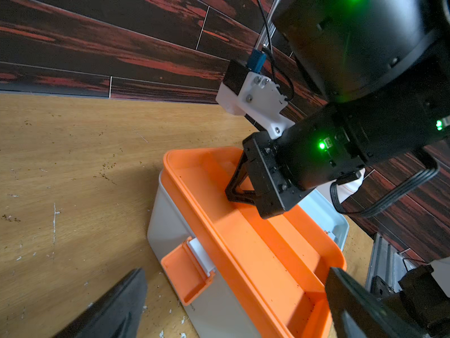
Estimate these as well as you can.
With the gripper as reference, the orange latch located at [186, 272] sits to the left.
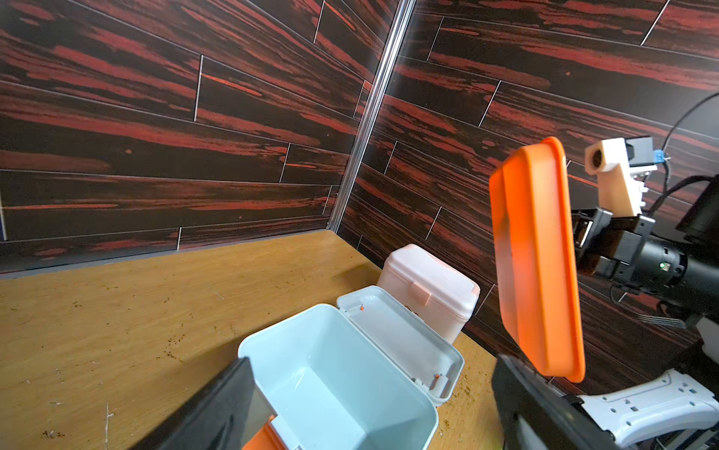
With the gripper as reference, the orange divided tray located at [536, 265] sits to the right.
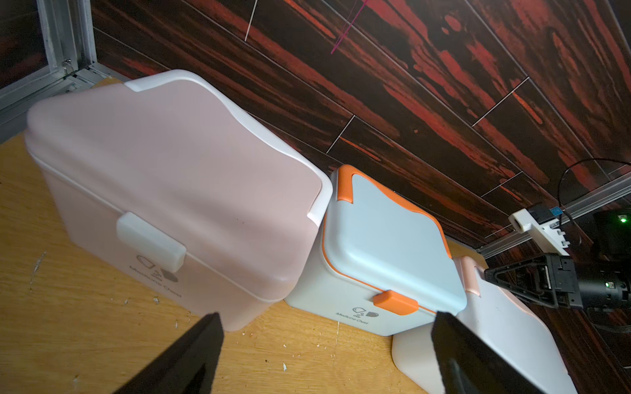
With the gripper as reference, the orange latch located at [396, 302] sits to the right.
